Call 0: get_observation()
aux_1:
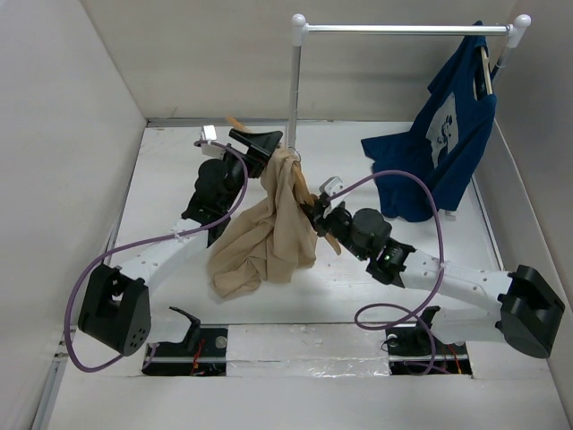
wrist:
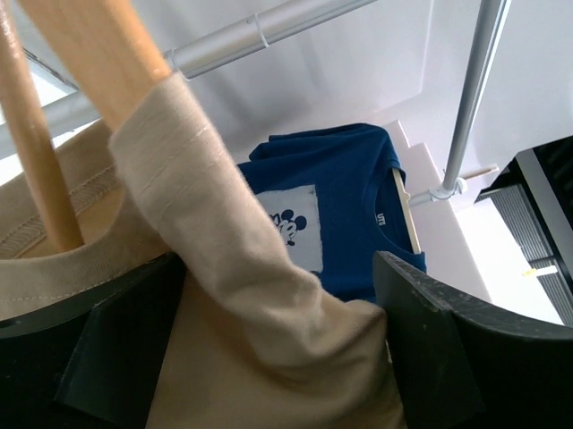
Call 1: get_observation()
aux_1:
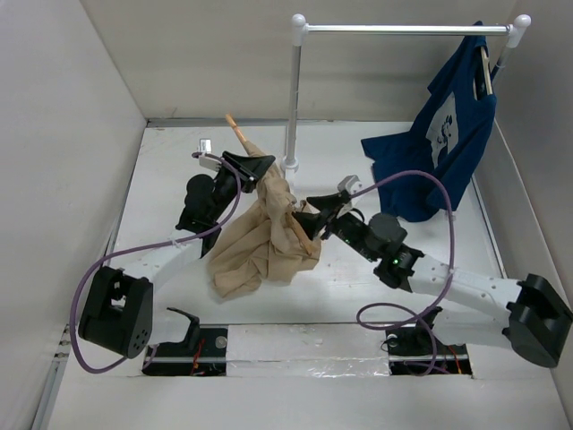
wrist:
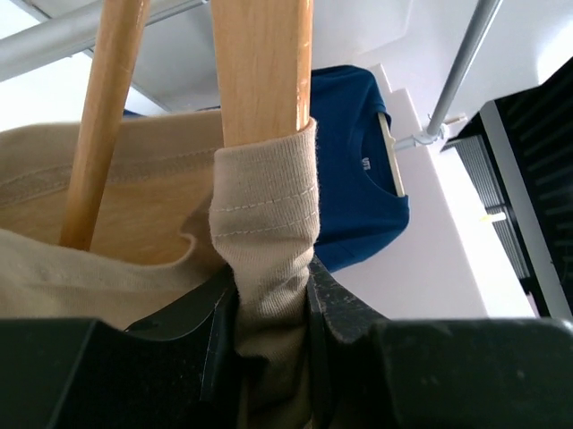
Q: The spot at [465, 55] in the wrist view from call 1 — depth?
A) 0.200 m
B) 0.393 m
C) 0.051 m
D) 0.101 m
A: B
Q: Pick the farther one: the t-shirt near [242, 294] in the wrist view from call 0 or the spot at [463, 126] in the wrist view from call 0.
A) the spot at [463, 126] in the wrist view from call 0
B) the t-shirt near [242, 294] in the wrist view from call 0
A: A
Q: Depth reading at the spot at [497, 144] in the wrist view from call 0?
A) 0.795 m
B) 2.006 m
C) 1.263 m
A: C
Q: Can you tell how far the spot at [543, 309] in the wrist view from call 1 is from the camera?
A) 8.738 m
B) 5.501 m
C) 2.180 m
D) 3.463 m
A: D
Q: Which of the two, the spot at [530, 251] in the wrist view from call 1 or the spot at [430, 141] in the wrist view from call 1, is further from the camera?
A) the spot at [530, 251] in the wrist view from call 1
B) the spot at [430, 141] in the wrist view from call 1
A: A
